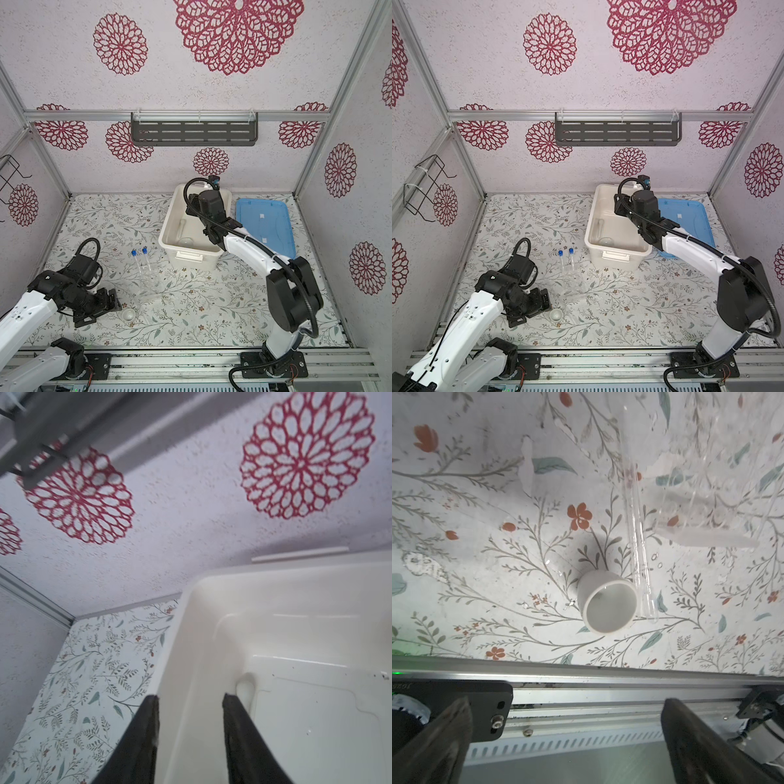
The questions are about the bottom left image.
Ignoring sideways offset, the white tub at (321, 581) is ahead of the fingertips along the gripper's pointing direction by 11.7 cm.
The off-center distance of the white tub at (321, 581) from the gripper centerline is 12.2 cm to the right.
